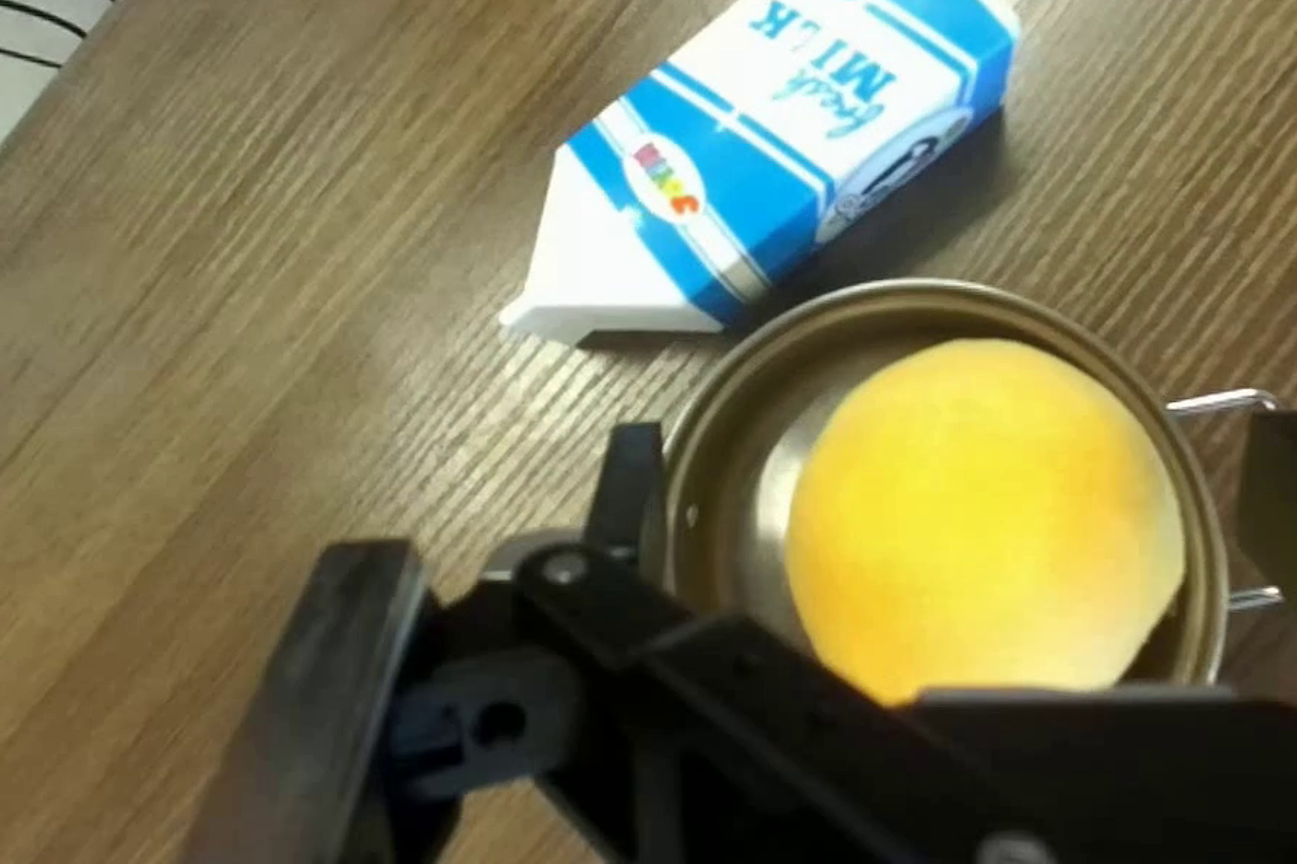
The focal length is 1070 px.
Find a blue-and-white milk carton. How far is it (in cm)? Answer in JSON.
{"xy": [767, 124], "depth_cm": 18.6}
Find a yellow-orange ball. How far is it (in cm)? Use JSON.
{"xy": [985, 516], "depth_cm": 15.2}
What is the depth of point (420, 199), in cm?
24.5
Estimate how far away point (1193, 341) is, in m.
0.211
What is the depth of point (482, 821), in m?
0.223
